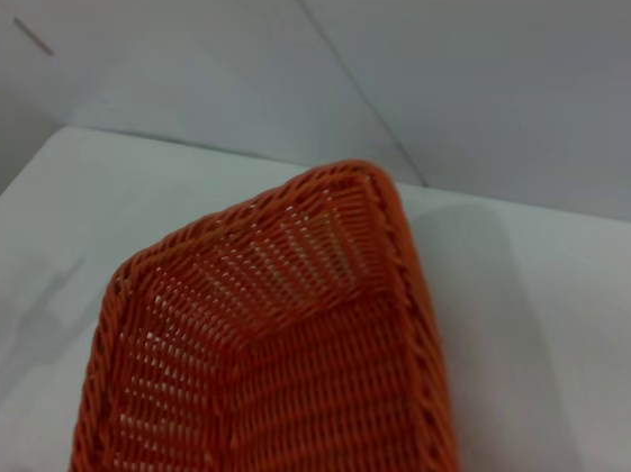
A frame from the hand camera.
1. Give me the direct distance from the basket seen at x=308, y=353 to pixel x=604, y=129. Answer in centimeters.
22.6 cm.
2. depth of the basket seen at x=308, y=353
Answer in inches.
17.5 in.
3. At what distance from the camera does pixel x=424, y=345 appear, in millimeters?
308 mm.
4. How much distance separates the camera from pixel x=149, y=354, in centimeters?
43.8 cm.
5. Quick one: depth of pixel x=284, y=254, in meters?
0.437 m.
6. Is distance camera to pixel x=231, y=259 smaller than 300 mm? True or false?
False.
